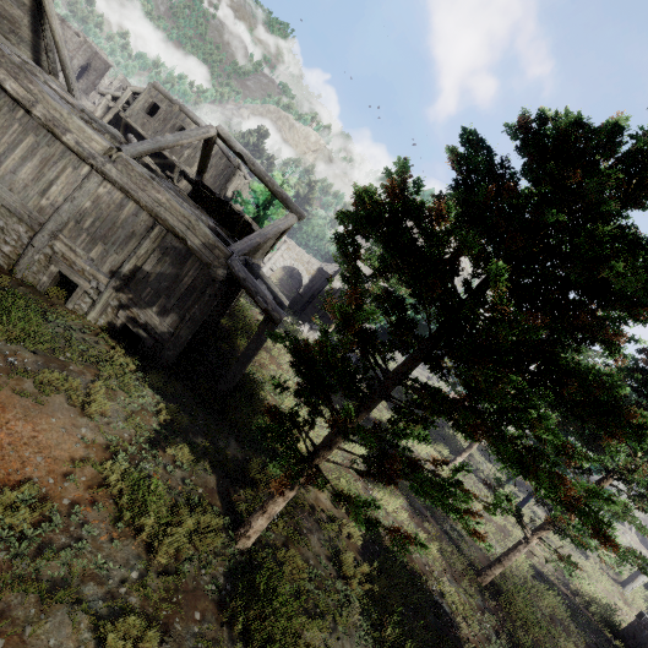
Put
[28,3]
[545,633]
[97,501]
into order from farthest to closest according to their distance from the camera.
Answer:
[28,3] → [545,633] → [97,501]

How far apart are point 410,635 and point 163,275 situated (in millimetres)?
11145

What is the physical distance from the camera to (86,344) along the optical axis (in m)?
10.1

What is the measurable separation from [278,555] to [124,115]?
89.4ft

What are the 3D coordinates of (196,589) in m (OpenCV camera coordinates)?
(-2.14, 4.41, 6.45)

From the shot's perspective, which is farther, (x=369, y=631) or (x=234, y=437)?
(x=234, y=437)

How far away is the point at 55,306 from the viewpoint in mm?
10803

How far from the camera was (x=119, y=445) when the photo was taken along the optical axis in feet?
25.4

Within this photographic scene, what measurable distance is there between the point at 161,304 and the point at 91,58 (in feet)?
142

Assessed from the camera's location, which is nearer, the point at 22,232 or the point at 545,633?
the point at 22,232

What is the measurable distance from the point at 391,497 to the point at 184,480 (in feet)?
28.0

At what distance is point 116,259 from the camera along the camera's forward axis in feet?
36.9

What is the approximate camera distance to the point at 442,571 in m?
12.8

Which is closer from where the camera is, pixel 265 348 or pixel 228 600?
pixel 228 600

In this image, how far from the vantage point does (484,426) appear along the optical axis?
18.9ft

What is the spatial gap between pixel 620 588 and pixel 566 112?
89.0 feet

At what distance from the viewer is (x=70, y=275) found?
11055mm

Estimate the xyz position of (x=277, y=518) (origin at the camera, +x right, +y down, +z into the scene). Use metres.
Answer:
(-1.15, 4.65, 9.39)

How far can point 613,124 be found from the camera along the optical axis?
19.3 feet

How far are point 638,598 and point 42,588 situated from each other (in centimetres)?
2978

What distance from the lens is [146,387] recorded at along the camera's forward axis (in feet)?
32.9

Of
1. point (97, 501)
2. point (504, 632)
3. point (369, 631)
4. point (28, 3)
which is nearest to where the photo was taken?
point (97, 501)

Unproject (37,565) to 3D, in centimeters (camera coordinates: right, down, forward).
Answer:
(-392, 329, 514)
